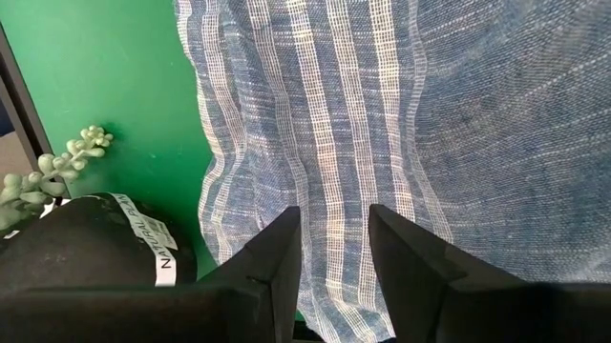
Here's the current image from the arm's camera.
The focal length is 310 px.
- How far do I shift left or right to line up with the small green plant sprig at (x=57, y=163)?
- For the small green plant sprig at (x=57, y=163): 15 centimeters left.
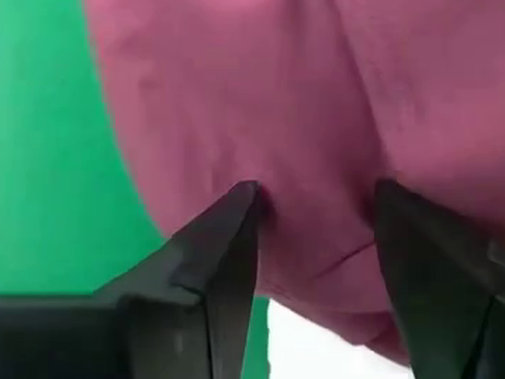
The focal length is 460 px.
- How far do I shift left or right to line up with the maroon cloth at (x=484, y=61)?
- For the maroon cloth at (x=484, y=61): 3 centimeters right.
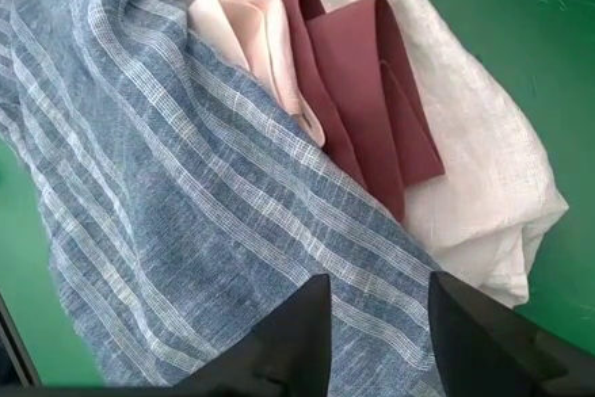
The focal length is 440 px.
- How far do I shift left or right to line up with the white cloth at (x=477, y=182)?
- For the white cloth at (x=477, y=182): 5 centimeters right.
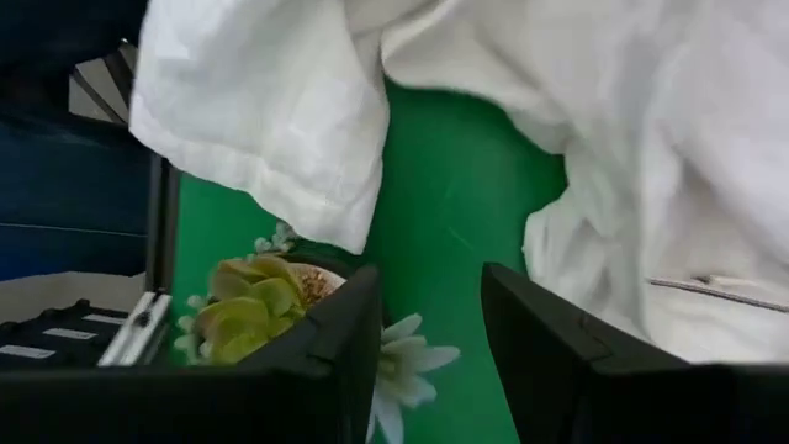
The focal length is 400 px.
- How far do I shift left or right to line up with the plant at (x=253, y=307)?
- For the plant at (x=253, y=307): 7 centimeters left.
